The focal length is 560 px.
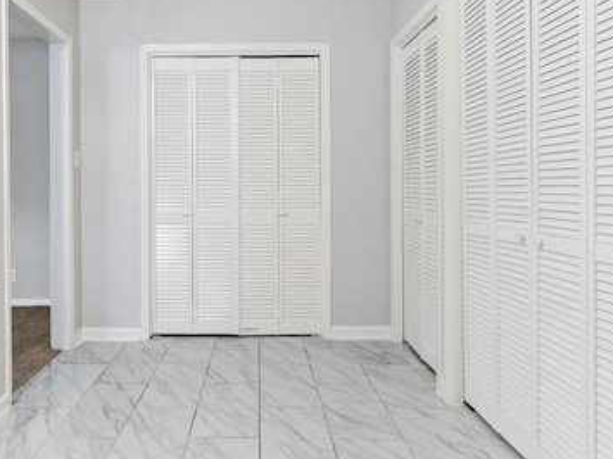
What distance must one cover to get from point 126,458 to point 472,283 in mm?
1732

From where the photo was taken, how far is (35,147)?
5.23 metres

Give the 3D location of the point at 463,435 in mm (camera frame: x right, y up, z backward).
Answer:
(677, -901, -2561)

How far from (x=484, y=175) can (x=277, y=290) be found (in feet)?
6.68

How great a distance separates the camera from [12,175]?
5234 mm

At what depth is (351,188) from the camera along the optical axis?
13.5 feet

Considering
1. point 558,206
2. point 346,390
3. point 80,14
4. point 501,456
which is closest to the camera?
point 558,206

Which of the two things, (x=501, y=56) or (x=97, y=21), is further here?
(x=97, y=21)

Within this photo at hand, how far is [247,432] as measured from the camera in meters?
2.53

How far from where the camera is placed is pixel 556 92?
1.97 metres

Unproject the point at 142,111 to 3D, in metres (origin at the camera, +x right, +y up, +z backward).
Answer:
(-1.19, 0.86, -3.91)

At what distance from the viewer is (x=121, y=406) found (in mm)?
2766

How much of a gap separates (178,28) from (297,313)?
2.27 metres

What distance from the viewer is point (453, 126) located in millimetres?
2838

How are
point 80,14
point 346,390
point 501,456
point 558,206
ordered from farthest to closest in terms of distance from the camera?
point 80,14 → point 346,390 → point 501,456 → point 558,206

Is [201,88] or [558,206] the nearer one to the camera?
[558,206]

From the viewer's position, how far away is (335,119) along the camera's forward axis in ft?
13.4

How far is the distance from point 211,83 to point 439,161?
6.01 feet

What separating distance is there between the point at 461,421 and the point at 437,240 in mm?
966

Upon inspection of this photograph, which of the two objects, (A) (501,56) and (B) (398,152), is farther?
(B) (398,152)

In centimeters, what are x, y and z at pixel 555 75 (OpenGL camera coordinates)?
(84, 53, -198)

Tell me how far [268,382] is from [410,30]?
2.31 metres

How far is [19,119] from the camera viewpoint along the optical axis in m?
5.20
